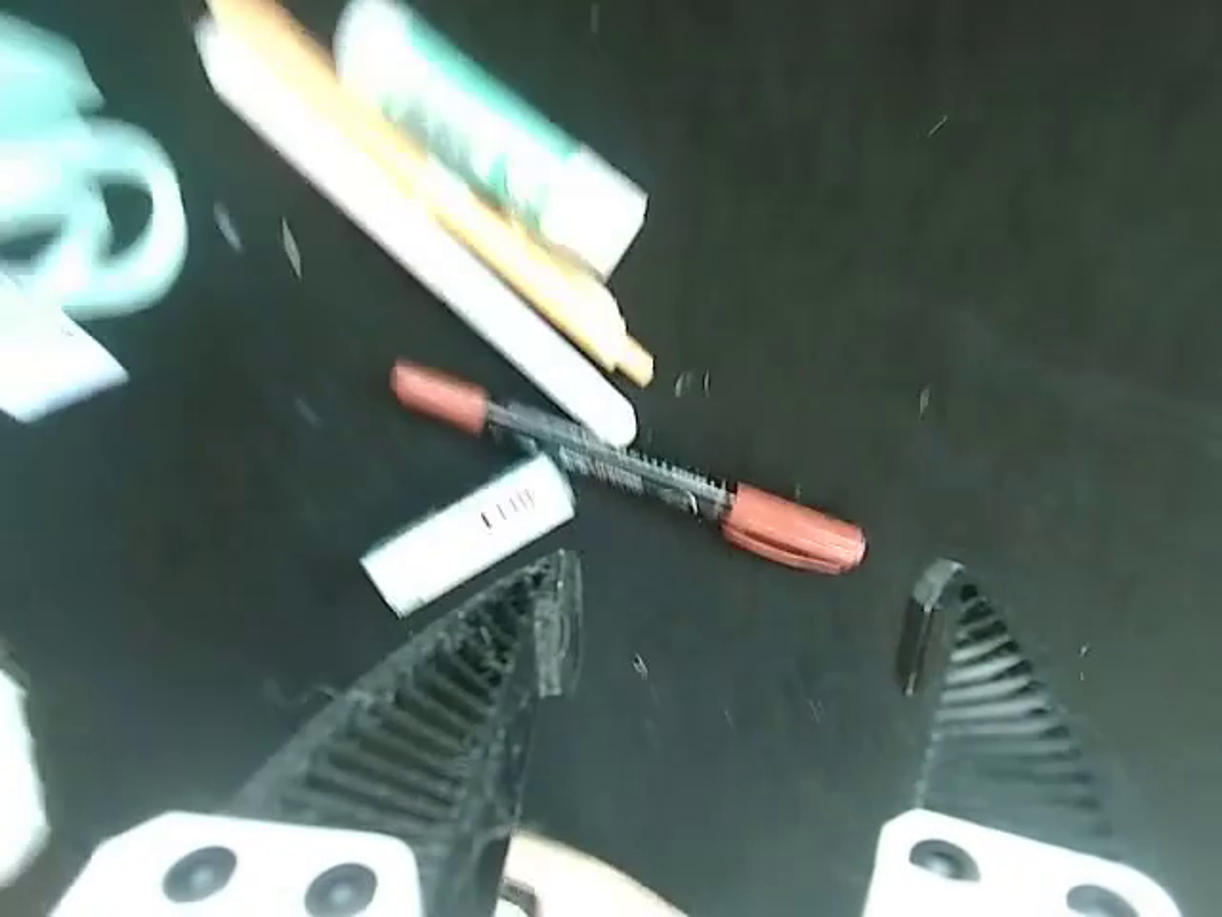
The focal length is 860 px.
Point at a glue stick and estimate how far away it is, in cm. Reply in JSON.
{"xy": [485, 132], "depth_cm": 24.4}
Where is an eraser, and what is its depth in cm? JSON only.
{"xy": [470, 533], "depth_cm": 24.9}
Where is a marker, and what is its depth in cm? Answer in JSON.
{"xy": [621, 470], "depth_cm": 26.1}
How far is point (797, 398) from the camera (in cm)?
26.2
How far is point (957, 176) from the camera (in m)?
0.256
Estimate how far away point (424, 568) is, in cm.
25.0
